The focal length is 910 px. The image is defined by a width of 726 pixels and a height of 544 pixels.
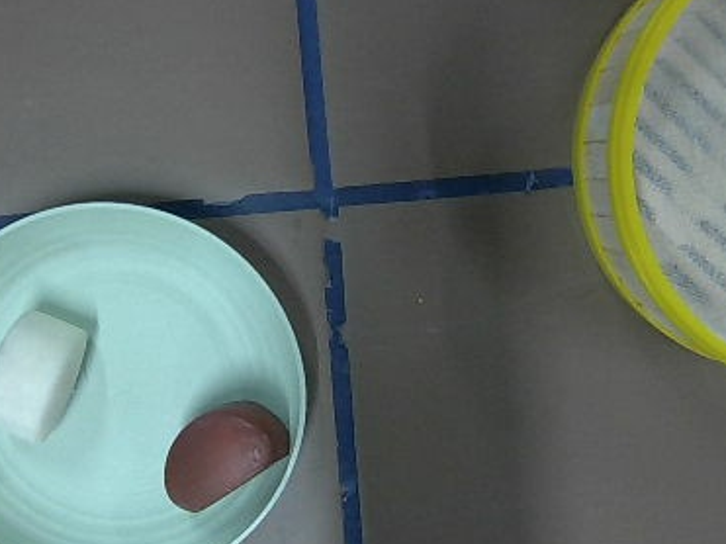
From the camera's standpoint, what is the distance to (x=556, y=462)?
0.498m

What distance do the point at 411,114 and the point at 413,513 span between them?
8.42 inches

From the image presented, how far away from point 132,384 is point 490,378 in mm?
190

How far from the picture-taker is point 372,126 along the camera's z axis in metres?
0.470

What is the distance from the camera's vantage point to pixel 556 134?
477 mm

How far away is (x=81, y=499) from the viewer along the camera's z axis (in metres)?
0.474

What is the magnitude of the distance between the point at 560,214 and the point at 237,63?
7.24 inches

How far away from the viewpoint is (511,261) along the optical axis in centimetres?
48.4

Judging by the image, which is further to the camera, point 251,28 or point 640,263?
point 251,28

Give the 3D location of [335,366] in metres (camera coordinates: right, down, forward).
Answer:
(-0.015, 0.051, 0.483)

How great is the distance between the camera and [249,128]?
0.465m

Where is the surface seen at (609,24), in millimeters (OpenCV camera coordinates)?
(124, -126, 475)

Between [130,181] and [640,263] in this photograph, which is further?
[130,181]

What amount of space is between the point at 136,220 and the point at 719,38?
29.1 centimetres

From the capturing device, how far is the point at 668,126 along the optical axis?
447 millimetres

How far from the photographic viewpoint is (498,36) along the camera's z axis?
0.470 meters

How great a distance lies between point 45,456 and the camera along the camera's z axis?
1.543ft

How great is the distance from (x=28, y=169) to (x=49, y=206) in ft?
0.072

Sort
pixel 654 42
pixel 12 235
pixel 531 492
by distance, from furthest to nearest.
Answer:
pixel 531 492 → pixel 12 235 → pixel 654 42

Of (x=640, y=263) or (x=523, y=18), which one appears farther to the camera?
(x=523, y=18)

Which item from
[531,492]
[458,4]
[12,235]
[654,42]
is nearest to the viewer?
[654,42]

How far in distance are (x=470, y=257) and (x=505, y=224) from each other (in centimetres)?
2.5

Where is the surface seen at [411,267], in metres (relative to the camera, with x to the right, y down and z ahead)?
(0.025, -0.003, 0.480)
